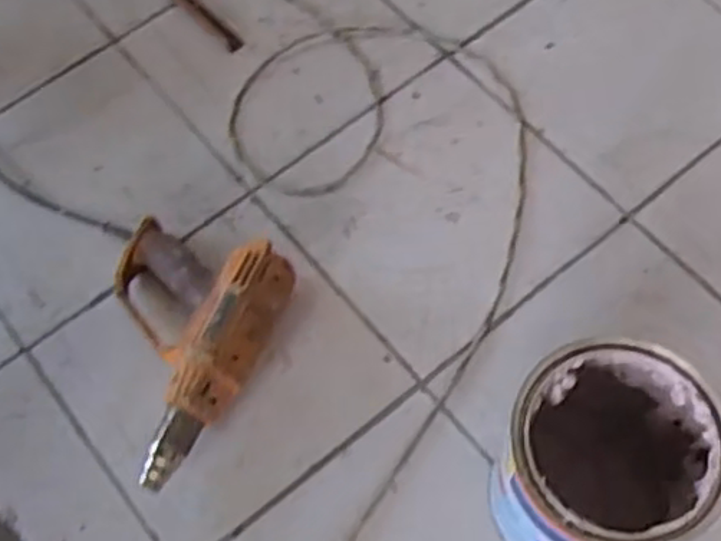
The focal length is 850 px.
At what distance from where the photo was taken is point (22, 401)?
36.17 inches

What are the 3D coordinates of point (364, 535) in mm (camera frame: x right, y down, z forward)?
(3, 257, 822)

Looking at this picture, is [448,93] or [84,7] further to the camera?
[84,7]

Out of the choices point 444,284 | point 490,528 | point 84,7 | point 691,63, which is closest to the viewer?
point 490,528

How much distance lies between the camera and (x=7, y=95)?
3.679 ft

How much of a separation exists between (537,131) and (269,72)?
345 millimetres

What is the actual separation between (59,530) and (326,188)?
0.47 m

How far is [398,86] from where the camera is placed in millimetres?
1077

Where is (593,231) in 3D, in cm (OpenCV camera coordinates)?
(26.1, -4.3, 95.6)

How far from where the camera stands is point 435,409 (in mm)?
874

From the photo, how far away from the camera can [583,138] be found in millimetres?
1012

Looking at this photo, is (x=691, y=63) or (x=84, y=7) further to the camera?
(x=84, y=7)

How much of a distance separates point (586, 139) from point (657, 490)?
417 millimetres

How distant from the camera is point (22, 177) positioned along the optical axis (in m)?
1.05

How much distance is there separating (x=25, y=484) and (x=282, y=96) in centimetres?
54.1

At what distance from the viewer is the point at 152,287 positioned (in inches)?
37.36

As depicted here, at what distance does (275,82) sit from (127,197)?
0.24 m

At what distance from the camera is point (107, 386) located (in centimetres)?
92.2

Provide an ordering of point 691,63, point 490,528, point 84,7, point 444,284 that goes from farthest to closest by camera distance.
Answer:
point 84,7
point 691,63
point 444,284
point 490,528

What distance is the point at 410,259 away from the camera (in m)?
0.96

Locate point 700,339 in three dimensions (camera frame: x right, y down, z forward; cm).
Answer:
(36.0, 7.3, 90.3)

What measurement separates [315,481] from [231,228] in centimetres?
32.0

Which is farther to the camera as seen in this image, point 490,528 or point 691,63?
point 691,63
